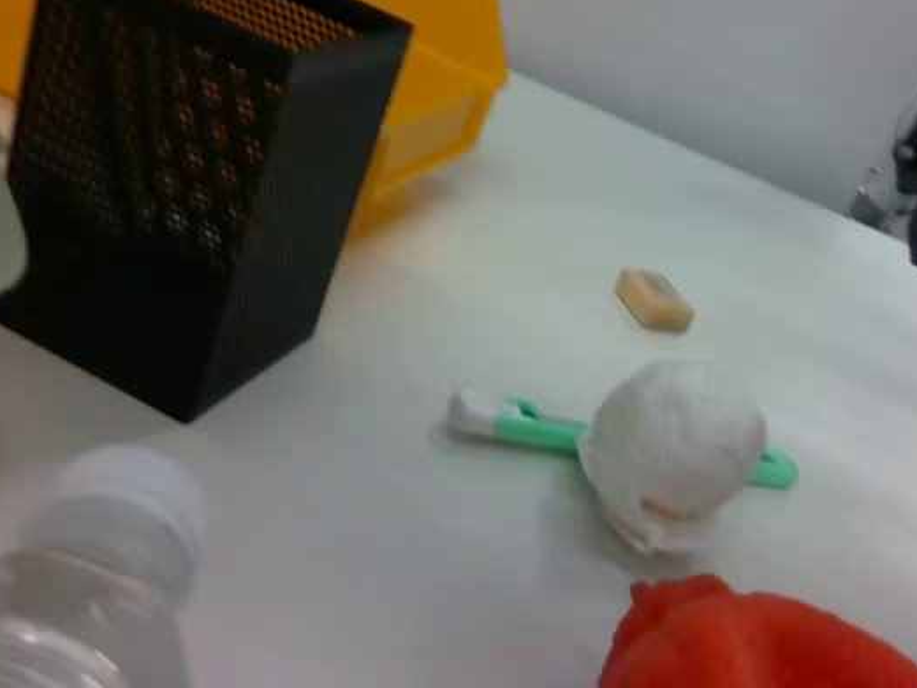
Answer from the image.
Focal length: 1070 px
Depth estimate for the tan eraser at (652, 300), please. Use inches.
17.6 inches, roughly.
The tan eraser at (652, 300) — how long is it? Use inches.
Roughly 1.5 inches at its longest.
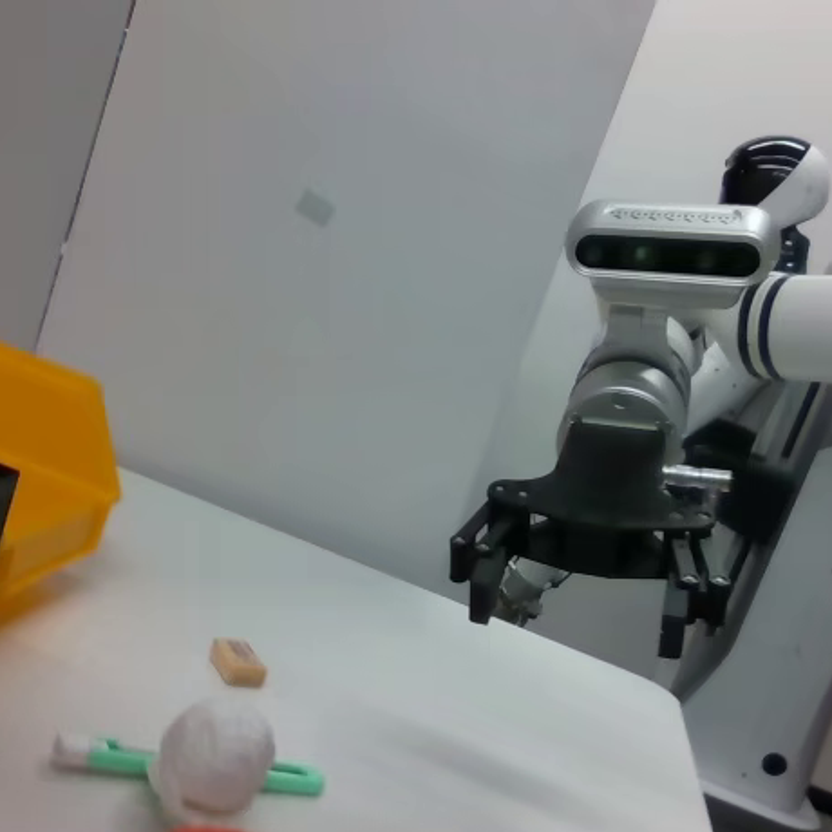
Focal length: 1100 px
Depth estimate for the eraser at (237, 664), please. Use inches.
23.5 inches, roughly.
